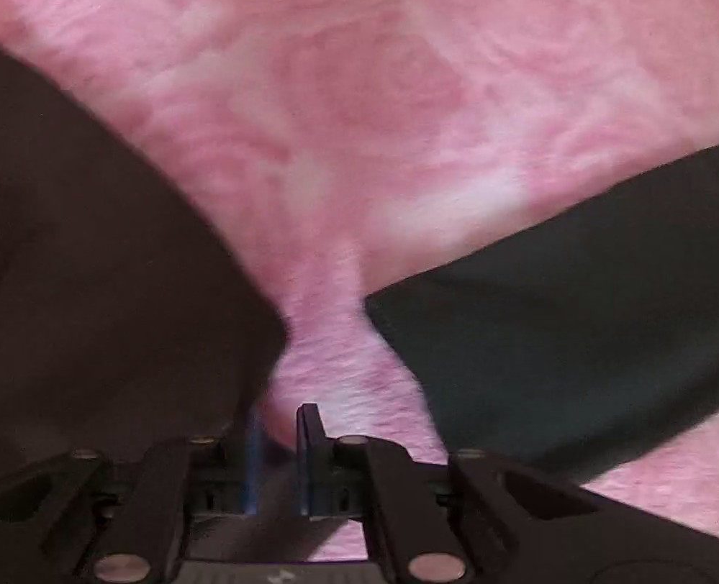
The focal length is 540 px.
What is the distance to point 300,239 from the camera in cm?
22.4

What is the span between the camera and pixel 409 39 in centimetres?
26.5

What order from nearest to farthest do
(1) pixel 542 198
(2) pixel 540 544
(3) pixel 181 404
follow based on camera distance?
(2) pixel 540 544
(3) pixel 181 404
(1) pixel 542 198

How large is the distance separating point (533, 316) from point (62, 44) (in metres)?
0.271

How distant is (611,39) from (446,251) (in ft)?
0.639

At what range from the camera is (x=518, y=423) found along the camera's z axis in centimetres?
22.0

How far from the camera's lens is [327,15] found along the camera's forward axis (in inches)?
9.97

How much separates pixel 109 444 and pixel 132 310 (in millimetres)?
49

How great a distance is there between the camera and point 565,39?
284mm

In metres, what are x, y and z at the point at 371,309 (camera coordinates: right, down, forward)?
(0.005, 0.007, 0.225)

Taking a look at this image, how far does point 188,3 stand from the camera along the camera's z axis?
0.807 ft

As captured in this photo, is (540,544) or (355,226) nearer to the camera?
(540,544)

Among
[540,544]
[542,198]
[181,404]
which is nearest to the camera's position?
[540,544]

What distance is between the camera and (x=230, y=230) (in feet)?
0.722

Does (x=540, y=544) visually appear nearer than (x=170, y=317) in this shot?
Yes

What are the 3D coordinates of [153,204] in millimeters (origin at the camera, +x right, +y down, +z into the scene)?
(-80, -35, 200)

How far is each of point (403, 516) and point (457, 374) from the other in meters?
0.148

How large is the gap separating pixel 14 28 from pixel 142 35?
84mm

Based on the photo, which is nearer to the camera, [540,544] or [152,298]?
[540,544]

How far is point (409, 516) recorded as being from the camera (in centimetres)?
7.7

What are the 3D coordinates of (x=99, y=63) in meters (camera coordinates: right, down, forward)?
(-0.126, -0.116, 0.231)

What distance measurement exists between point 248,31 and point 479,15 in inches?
5.18

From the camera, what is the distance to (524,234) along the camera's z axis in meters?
0.247
